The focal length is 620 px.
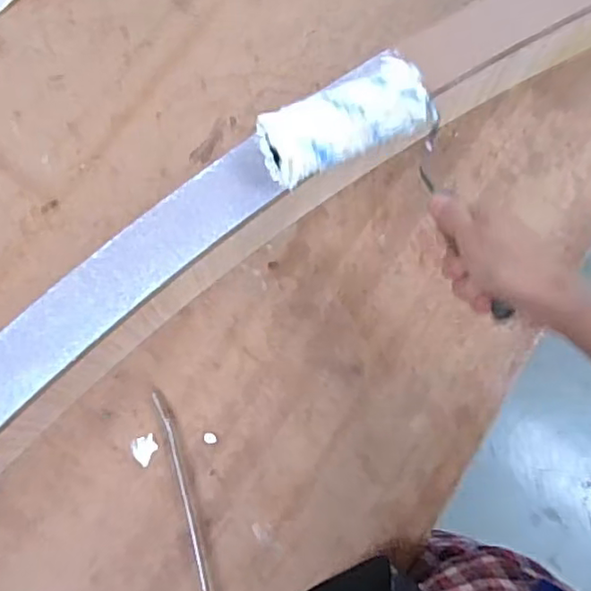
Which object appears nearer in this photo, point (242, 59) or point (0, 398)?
point (0, 398)

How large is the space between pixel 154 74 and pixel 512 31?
0.365 metres

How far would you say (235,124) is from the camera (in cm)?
65.6

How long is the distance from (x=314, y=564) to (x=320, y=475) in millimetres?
73

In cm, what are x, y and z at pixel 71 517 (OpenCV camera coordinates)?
(-20.5, 19.8, 54.7)

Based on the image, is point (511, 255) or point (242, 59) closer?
point (511, 255)

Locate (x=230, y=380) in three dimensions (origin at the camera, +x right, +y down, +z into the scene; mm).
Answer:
(-67, 79, 591)

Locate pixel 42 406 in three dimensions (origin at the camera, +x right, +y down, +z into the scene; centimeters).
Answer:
(-24.0, 10.4, 55.9)

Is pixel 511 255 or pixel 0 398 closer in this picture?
pixel 511 255

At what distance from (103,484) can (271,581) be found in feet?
0.558

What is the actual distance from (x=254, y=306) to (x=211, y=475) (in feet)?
0.533

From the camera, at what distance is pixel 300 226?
63.6 cm

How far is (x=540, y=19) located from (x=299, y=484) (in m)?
0.485

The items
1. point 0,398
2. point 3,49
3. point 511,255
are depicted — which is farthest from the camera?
point 3,49

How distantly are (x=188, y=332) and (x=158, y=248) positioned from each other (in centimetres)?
11.5

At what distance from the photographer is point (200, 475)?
1.863 feet

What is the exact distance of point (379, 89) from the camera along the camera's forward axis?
0.506 m

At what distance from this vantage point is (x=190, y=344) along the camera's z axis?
1.949ft

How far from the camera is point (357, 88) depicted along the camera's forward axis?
20.05 inches

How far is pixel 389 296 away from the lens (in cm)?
62.3

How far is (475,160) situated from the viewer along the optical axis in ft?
2.182

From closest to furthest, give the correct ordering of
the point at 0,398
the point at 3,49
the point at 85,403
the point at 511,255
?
the point at 511,255 → the point at 0,398 → the point at 85,403 → the point at 3,49

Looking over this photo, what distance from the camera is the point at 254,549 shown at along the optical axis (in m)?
0.556
